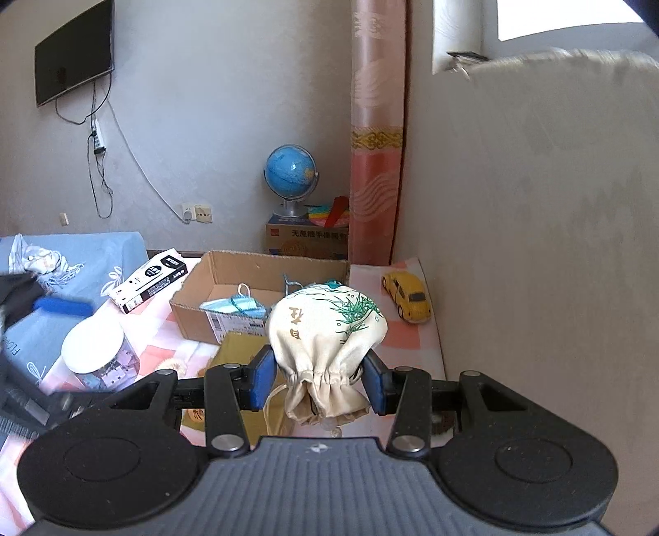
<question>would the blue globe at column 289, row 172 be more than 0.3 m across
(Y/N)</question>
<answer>N</answer>
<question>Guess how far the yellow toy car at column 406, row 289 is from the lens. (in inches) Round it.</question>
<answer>approx. 18 in</answer>
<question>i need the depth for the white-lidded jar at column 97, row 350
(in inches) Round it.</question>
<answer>approx. 12 in</answer>
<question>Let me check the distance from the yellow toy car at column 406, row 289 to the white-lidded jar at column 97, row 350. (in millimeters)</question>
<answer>approx. 432 mm</answer>
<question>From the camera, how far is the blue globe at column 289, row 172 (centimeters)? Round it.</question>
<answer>approx. 107 cm</answer>
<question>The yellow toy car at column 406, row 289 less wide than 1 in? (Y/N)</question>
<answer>N</answer>
